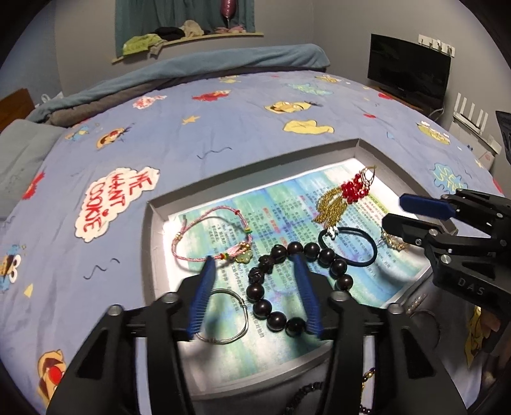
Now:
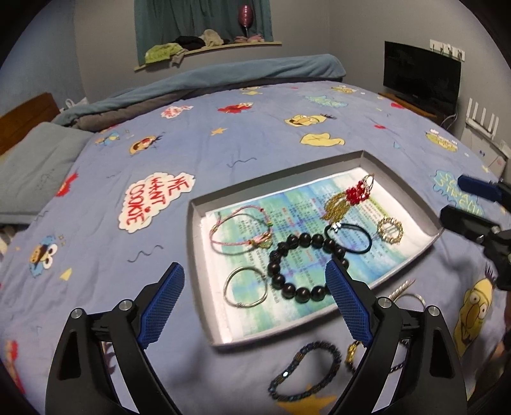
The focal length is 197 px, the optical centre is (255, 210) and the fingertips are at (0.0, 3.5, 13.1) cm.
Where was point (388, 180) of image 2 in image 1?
[389, 173]
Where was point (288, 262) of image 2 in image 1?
[274, 281]
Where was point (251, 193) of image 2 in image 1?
[224, 190]
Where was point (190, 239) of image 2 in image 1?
[147, 252]
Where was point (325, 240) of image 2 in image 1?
[322, 251]
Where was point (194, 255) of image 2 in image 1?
[152, 273]
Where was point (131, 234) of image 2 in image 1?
[87, 243]
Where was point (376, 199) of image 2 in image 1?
[376, 196]
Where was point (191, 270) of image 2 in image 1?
[147, 295]
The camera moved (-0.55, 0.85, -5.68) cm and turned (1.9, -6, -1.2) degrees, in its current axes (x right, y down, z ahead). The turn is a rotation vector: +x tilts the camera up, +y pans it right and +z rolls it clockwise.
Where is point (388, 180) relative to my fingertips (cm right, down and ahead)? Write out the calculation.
Match in image 1: (389, 173)
Lens distortion: large, but it has little effect on this depth
Corrected for the turn = (389, 173) rotated by (-1.9, 6, 1.2) degrees = (421, 180)
Disparity in x = 421 - 388 = 33 px
Pixels from centre = 421 - 255 = 166 px
Depth = (focal length * move right - pixels from centre * move ahead) / disparity = (197 * (-0.55) - 166 * (-5.68)) / 33 = (-108.35 - (-942.88)) / 33 = 834.53 / 33 = 25.3 cm
Right of the camera ≈ 20.6 cm
Down from the camera ≈ -4.7 cm
From the fingertips = (right, down, depth) - fingertips = (20.6, -4.7, 25.3) - (0.0, 3.5, 13.1) = (20.6, -8.2, 12.2) cm
Is that point where the fingertips would close? no
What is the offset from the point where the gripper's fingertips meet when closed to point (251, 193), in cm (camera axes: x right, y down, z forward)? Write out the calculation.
Match in image 1: (224, 190)
Lens distortion: small
Corrected for the turn = (224, 190) rotated by (-1.9, 6, 1.2) degrees = (245, 196)
Disparity in x = 245 - 251 = -6 px, too small to triangulate
Depth by eye ≈ 27.8 cm
Right of the camera = (x - centre x) * depth / focal length = (251 - 255) * 27.8 / 197 = -0.6 cm
Down from the camera = (y - centre y) * depth / focal length = (193 - 210) * 27.8 / 197 = -2.4 cm
From the fingertips = (right, down, depth) - fingertips = (-0.6, -2.4, 27.8) - (0.0, 3.5, 13.1) = (-0.6, -5.9, 14.7) cm
Is that point where the fingertips would close? no
